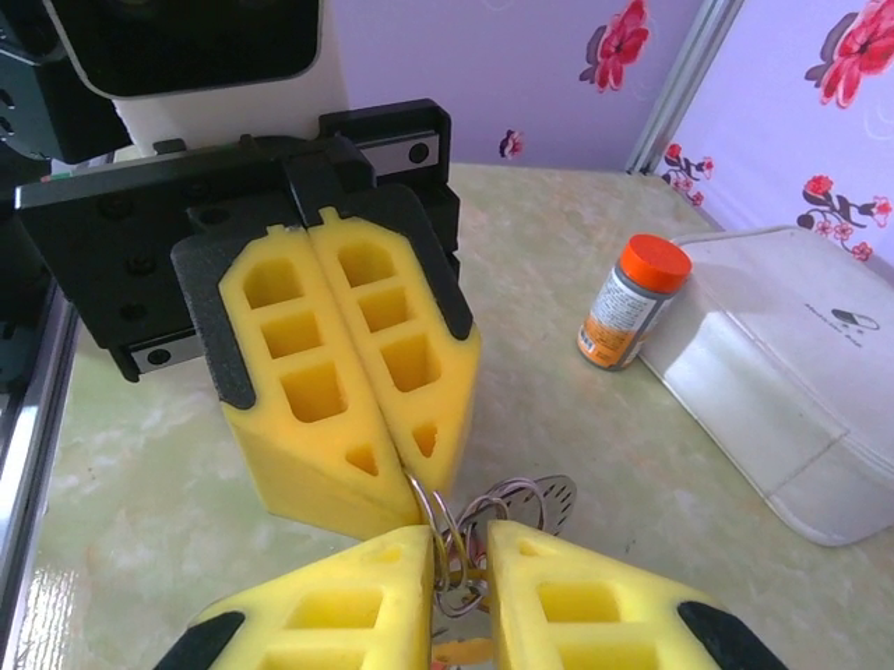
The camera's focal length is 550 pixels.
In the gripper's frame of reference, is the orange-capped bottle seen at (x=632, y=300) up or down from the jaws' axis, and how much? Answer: down by 7.8 cm
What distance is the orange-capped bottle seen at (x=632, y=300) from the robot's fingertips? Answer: around 35.8 cm
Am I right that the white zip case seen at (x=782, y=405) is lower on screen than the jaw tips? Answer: no
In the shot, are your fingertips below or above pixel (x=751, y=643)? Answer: above
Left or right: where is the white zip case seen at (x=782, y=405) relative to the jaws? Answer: right
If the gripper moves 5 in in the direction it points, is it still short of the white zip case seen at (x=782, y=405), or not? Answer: yes
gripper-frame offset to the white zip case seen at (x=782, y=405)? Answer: right by 23.0 cm; down by 13.0 cm; forward by 25.3 cm
